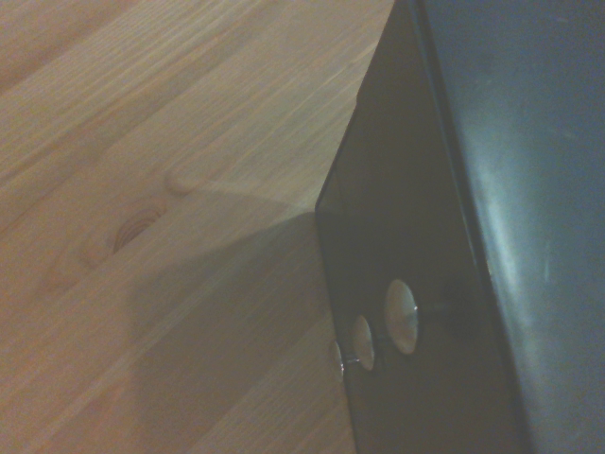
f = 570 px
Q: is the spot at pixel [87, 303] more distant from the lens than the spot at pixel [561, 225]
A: Yes
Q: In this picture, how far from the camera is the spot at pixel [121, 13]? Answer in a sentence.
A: The camera is separated from the spot at pixel [121, 13] by 32.4 cm.
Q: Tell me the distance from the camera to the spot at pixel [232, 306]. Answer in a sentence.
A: Looking through the camera, the spot at pixel [232, 306] is about 27.8 cm away.
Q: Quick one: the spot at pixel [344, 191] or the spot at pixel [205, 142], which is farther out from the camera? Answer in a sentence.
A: Checking the spot at pixel [205, 142] against the spot at pixel [344, 191], the farther from the camera turns out to be the spot at pixel [205, 142].
